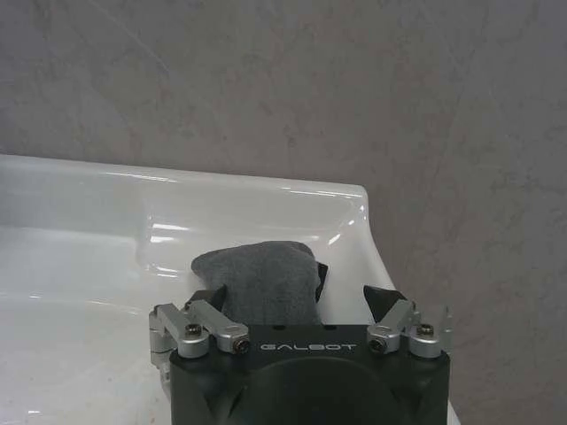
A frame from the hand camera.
What's the camera-distance offset of the spot at pixel <432, 283> beyond the spot at pixel <449, 110>? Answer in a sentence.
From the camera, the spot at pixel <432, 283> is more distant than the spot at pixel <449, 110> by 4.2 inches.
Work out how far the spot at pixel <96, 24> is from the camera's viewpoint. Answer in a sentence.
Relative to the camera, the spot at pixel <96, 24> sits at a depth of 10.2 inches.
Report the depth value at the spot at pixel <489, 21>. Answer in a sentence.
Along the camera's viewing axis, the spot at pixel <489, 21> is 10.6 inches out.
From this vantage point, how far off is the spot at pixel <280, 161>? Answer in a sentence.
The range from the camera to the spot at pixel <280, 161> is 12.7 inches.
